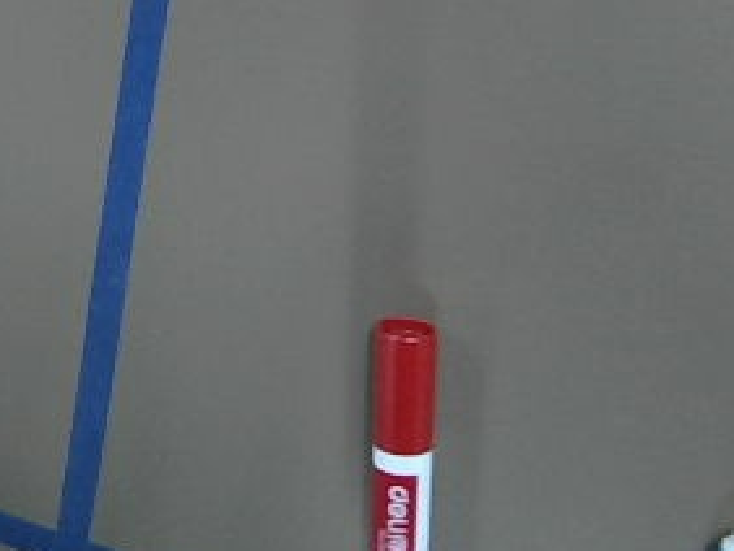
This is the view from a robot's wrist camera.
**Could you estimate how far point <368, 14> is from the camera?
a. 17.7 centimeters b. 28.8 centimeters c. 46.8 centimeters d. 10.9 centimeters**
b

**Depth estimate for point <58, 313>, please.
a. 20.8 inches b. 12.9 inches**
b

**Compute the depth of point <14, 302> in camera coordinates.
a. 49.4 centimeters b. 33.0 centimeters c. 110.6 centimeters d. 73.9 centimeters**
b

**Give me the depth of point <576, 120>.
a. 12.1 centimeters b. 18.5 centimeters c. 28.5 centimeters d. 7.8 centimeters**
c

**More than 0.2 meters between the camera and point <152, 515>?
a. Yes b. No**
a

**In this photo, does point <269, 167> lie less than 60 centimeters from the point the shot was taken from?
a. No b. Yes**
b

